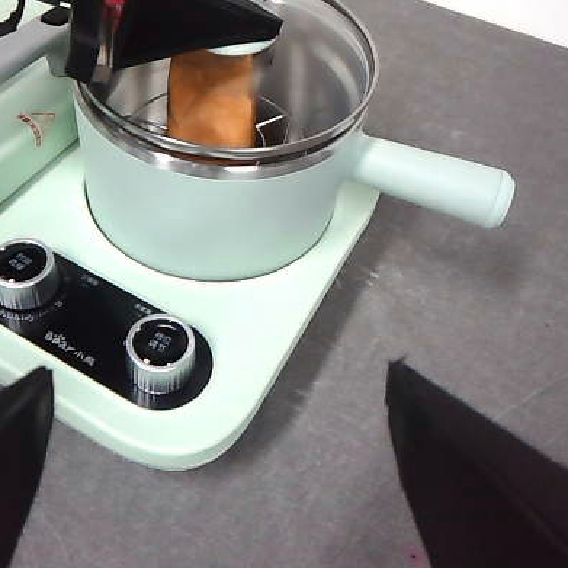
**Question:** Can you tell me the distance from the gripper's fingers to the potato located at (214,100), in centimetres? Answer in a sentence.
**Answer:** The distance from the fingertips to the potato located at (214,100) is 23.3 centimetres.

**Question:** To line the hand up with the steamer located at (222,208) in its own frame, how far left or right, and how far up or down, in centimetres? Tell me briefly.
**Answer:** Move the gripper 0.2 centimetres right and 3.1 centimetres down.

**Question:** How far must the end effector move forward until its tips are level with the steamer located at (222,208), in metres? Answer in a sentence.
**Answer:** The approach-axis offset between the TCP and the steamer located at (222,208) is 0.190 metres.

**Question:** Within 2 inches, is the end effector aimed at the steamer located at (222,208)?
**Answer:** Yes.

